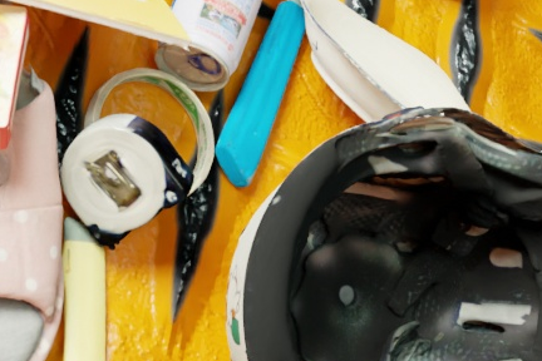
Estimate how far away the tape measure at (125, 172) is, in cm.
65.8
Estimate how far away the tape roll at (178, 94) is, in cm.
70.8
